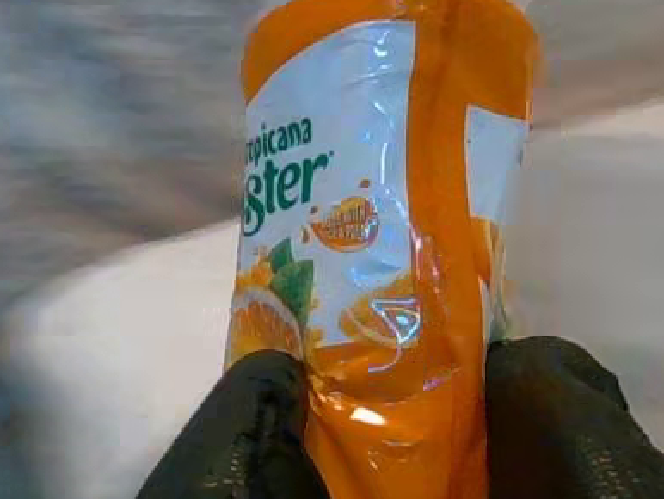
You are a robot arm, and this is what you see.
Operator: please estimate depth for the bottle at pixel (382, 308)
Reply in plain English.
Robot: About 9.5 cm from the camera.
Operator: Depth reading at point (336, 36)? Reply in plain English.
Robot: Estimated at 10.8 cm.
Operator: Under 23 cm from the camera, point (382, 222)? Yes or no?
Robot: Yes.
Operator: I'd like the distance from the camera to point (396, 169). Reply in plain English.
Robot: Approximately 10.1 cm.
